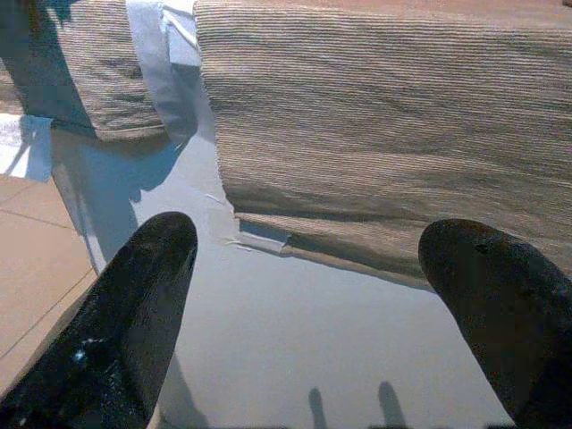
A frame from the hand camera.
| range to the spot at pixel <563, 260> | 22.0 cm. |
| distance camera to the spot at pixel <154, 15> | 21.2 cm. |
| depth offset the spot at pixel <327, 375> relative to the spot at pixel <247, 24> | 24.0 cm. |
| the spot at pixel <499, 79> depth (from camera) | 17.2 cm. |
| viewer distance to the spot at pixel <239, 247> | 34.0 cm. |
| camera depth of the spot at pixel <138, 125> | 26.6 cm. |
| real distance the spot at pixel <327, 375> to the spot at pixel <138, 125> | 35.0 cm. |
